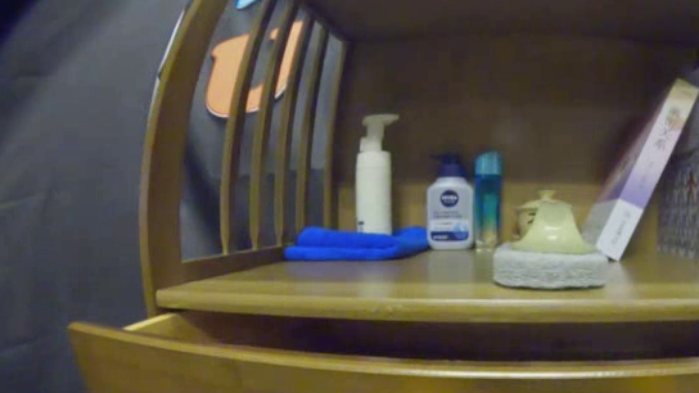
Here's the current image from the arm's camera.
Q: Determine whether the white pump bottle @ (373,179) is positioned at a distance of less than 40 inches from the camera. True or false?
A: true
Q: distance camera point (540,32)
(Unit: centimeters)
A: approx. 52.9 centimeters
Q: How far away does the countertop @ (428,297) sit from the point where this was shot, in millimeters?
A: approx. 224 millimeters
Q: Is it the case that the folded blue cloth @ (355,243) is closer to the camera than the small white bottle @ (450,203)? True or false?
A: true
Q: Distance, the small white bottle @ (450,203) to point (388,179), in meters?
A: approx. 0.087 meters
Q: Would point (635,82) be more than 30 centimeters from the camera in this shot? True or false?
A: true
